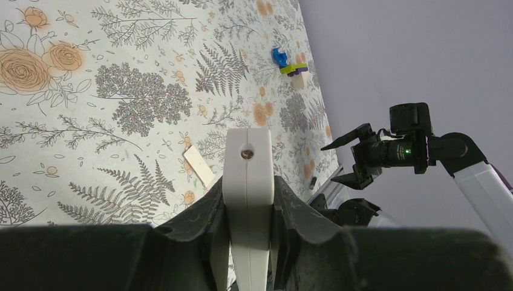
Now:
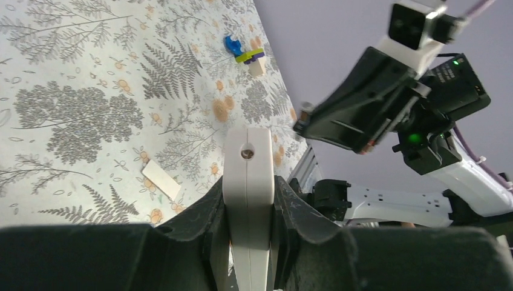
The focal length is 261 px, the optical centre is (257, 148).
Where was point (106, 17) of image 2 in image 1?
[175, 17]
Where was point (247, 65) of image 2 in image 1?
[290, 77]
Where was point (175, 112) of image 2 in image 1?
[220, 108]
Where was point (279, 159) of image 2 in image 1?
[309, 172]
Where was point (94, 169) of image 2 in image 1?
[145, 143]
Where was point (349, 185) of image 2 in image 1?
[378, 208]
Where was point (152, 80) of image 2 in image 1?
[204, 76]
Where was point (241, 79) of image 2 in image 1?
[283, 89]
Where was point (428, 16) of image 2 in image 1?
moved
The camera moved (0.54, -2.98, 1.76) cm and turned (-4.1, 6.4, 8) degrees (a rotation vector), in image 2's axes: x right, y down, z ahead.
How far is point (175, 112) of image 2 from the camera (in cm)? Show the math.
In image 1: (220, 108)
Lens distortion: small
Corrected for the turn = (220, 108) rotated by (4.1, -6.4, -8) degrees = (182, 95)
Disparity in y = 95 - 112 = -17 px
Pixels from centre = 95 - 148 = -53 px
Depth = (focal length × move down - pixels from centre × move ahead) / disparity = (261 × (-2.98) - (-53) × 1.76) / (-17) = (-777.78 - (-93.28)) / (-17) = -684.5 / (-17) = 40.3 cm
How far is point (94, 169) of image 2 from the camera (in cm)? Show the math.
In image 1: (145, 143)
Lens distortion: small
Corrected for the turn = (145, 143) rotated by (4.1, -6.4, -8) degrees = (107, 142)
Disparity in y = 142 - 169 = -27 px
Pixels from centre = 142 - 148 = -6 px
Depth = (focal length × move down - pixels from centre × move ahead) / disparity = (261 × (-2.98) - (-6) × 1.76) / (-27) = (-777.78 - (-10.56)) / (-27) = -767.22 / (-27) = 28.4 cm
